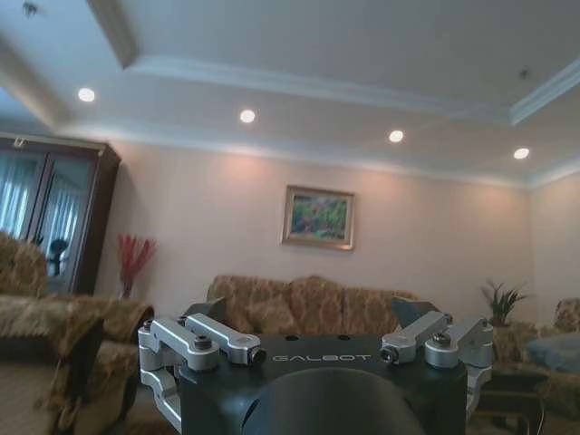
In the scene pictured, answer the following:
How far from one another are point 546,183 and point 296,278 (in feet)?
9.842

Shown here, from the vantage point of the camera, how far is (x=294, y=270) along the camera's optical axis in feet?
11.845

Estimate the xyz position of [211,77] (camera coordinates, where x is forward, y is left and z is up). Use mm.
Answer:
(2875, 641, 1174)

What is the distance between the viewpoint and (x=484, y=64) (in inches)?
102.59

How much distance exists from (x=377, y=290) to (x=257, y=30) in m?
2.452

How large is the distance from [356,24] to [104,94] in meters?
2.309

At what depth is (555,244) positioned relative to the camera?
374.1cm

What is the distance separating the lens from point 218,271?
138.14 inches

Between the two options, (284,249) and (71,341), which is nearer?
(71,341)

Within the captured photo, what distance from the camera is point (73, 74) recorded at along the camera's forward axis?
2946 millimetres

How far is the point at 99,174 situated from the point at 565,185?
4.630 meters

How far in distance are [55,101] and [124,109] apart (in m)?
0.642

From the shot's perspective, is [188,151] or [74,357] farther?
[188,151]

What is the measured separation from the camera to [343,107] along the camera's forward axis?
3118mm

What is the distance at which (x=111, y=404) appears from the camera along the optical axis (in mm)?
1745

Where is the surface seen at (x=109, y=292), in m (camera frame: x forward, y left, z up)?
(3.212, 1.643, -0.631)

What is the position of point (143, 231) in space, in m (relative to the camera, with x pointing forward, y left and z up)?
(3.496, 1.445, -0.088)

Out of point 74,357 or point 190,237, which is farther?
point 190,237

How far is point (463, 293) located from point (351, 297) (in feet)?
4.423

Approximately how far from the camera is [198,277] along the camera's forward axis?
3.471 m

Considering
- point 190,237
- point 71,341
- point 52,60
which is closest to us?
point 71,341

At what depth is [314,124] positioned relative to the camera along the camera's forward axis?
346.9 cm

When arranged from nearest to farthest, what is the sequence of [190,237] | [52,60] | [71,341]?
[71,341] < [52,60] < [190,237]
